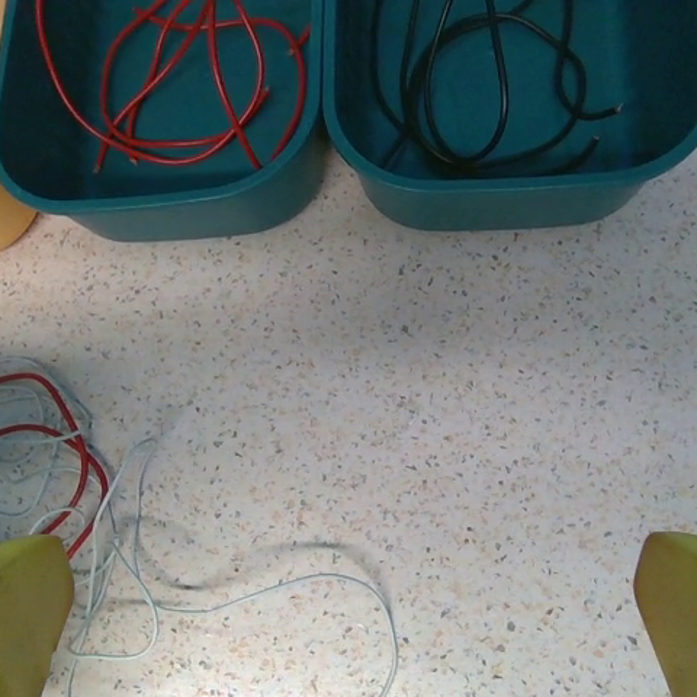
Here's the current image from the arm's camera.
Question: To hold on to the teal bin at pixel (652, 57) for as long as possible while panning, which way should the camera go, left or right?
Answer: Right.

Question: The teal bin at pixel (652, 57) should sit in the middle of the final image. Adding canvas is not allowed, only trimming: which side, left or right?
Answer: Left.

